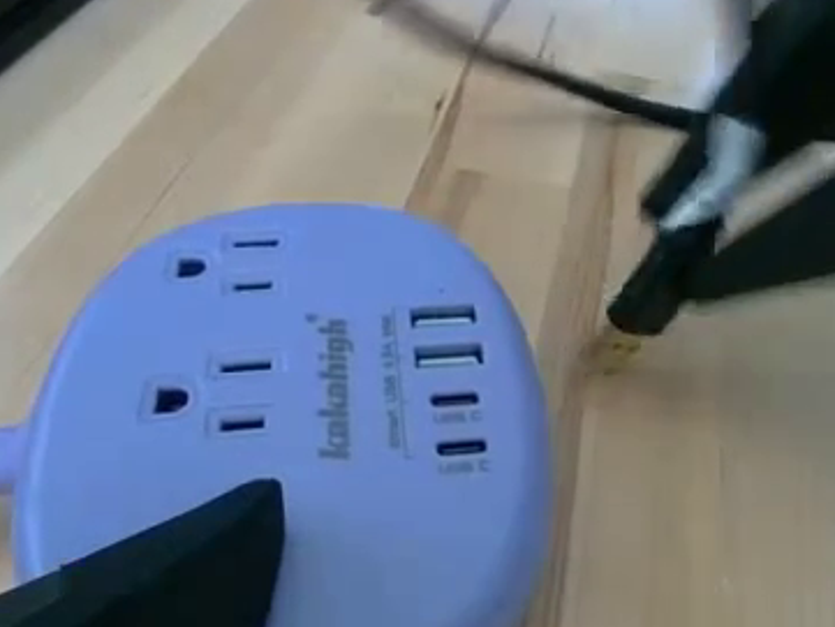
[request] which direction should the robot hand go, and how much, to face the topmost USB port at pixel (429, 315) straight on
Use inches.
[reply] Left by 0.9 inches and up by 0.8 inches
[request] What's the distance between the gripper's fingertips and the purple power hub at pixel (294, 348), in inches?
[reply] Roughly 2.4 inches
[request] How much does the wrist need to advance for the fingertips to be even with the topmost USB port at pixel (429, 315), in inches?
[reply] Roughly 1.7 inches
